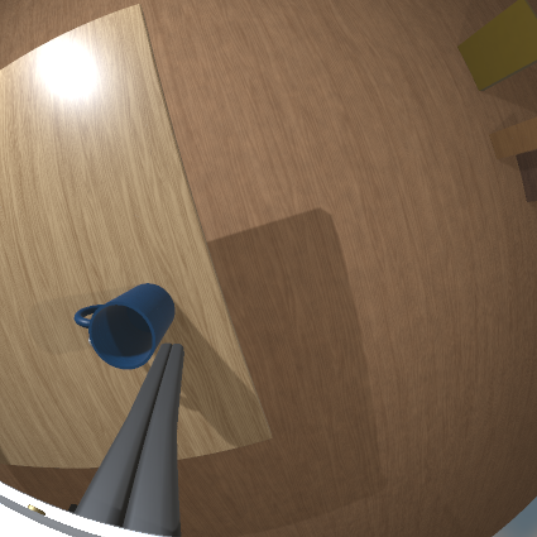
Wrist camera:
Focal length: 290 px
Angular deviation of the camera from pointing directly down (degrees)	11
